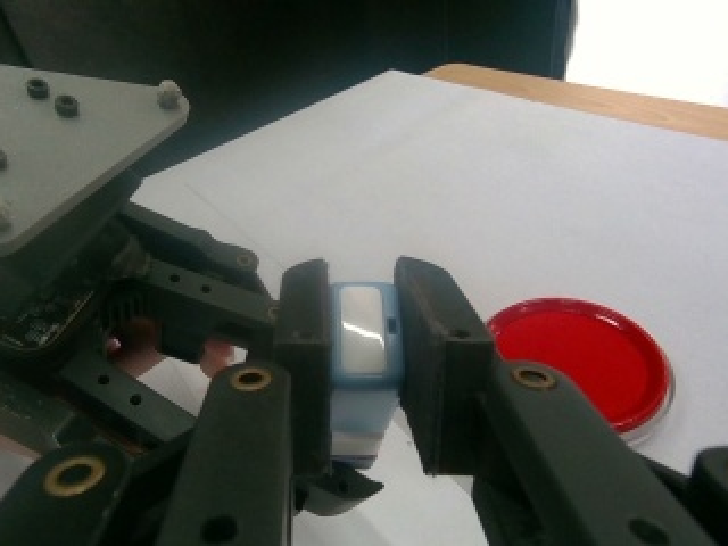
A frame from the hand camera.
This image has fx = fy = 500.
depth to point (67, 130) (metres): 0.093
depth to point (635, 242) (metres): 0.301
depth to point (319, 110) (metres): 0.532
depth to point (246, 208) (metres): 0.399
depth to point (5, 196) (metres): 0.081
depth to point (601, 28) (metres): 1.522
